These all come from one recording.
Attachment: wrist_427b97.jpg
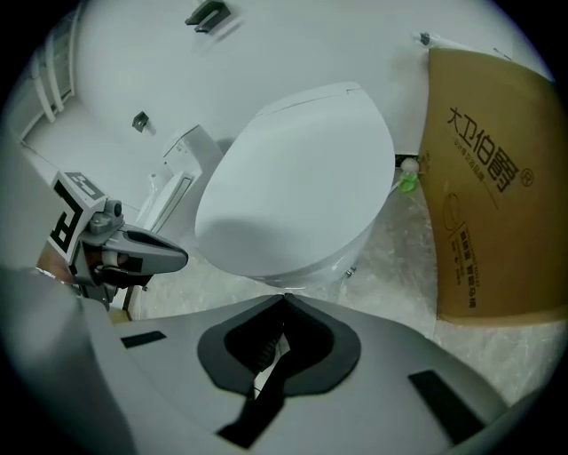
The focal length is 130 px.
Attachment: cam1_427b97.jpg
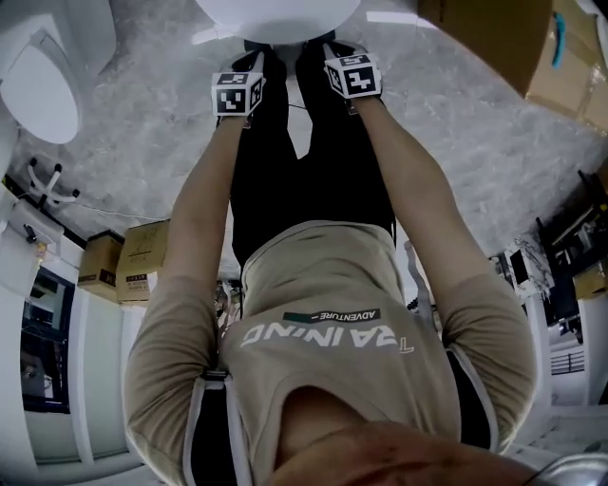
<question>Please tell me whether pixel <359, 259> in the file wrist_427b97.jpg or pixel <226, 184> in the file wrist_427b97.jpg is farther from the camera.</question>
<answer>Pixel <359, 259> in the file wrist_427b97.jpg.</answer>
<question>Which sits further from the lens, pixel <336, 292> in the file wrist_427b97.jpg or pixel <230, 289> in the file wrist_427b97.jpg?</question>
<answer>Pixel <230, 289> in the file wrist_427b97.jpg.</answer>
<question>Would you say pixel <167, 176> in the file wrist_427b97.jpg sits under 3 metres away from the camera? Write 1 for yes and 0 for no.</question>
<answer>1</answer>
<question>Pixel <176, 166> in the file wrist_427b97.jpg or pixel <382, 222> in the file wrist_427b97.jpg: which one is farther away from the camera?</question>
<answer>Pixel <176, 166> in the file wrist_427b97.jpg.</answer>
